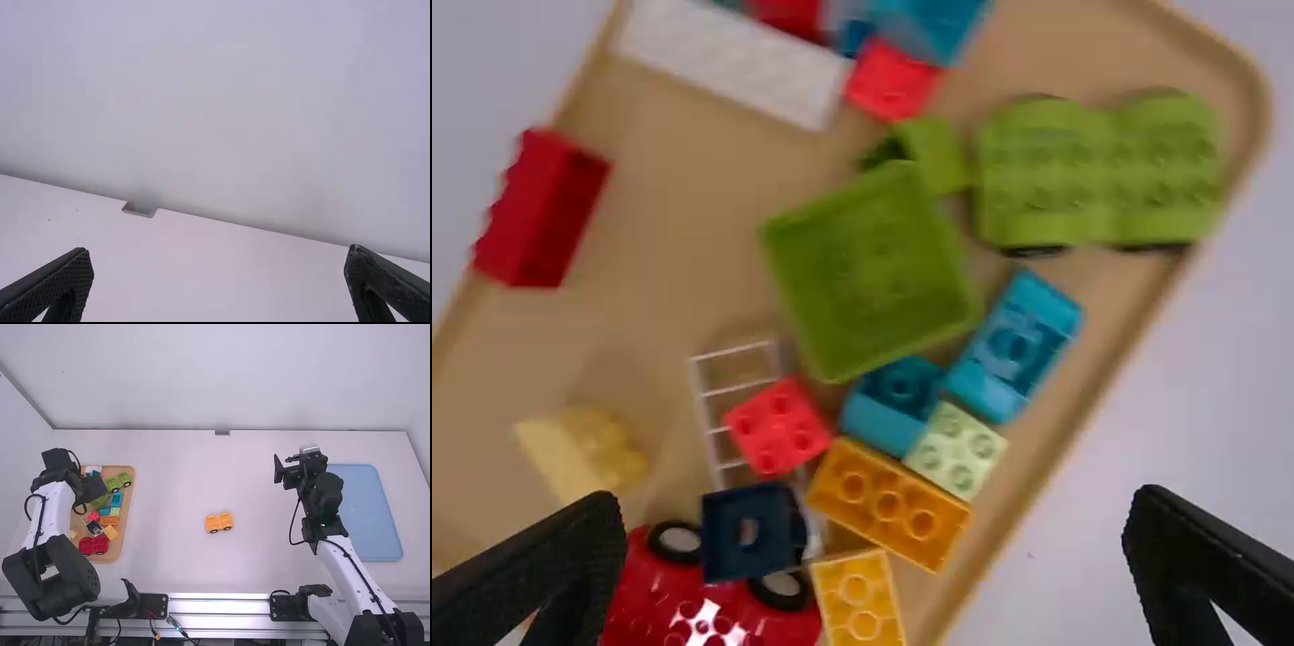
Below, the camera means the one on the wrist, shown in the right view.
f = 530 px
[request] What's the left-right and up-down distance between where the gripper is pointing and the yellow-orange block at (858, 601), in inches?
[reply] You'd go 0.3 inches to the left and 5.1 inches down.
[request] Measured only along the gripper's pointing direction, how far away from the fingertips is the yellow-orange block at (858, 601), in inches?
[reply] Around 3.1 inches to go.
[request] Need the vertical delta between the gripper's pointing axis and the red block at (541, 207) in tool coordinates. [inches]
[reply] Estimate: 0.9 inches up.
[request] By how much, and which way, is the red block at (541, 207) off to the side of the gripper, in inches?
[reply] Probably 5.3 inches to the left.
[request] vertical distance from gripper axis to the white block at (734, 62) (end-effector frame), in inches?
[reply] Jog 3.0 inches up.
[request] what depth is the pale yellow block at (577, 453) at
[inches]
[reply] It's about 8.5 inches away.
